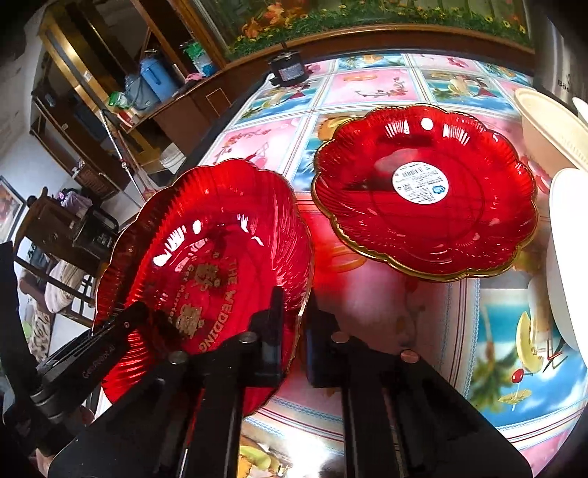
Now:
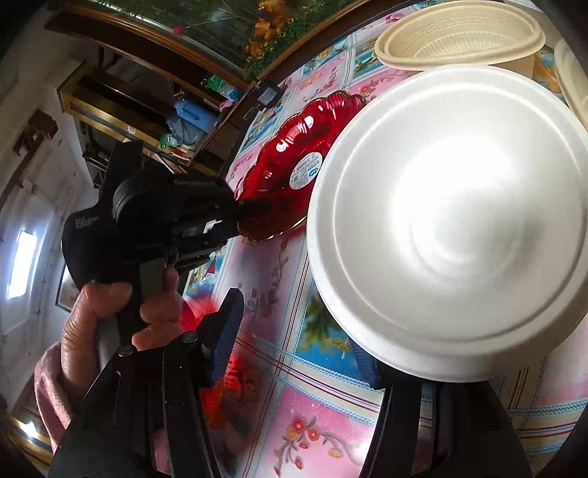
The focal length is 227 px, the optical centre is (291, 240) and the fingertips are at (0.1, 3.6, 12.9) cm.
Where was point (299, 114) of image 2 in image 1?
[409, 110]
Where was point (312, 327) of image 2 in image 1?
[481, 392]
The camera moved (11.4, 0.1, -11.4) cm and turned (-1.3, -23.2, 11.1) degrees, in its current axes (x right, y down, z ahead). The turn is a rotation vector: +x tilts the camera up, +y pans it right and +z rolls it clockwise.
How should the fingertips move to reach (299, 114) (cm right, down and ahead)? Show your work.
Same point in image 1: (409, 110)
Lens distortion: too large to triangulate
Depth by eye ≈ 20.8 cm
Right of the camera ≈ 0.9 cm
Down from the camera ≈ -12.9 cm
Offset = (right, down, depth) - fingertips = (0.9, -12.9, 20.8) - (0.1, 3.6, 12.9) = (0.8, -16.5, 7.9) cm
Would the fingertips close on that exact spot? no
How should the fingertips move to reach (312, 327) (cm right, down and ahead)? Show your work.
Same point in image 1: (481, 392)
Lens distortion: too large to triangulate
Depth by eye ≈ 13.3 cm
Right of the camera ≈ 1.3 cm
Down from the camera ≈ 5.4 cm
Offset = (right, down, depth) - fingertips = (1.3, 5.4, 13.3) - (0.1, 3.6, 12.9) = (1.2, 1.8, 0.4) cm
Would the fingertips close on that exact spot? maybe
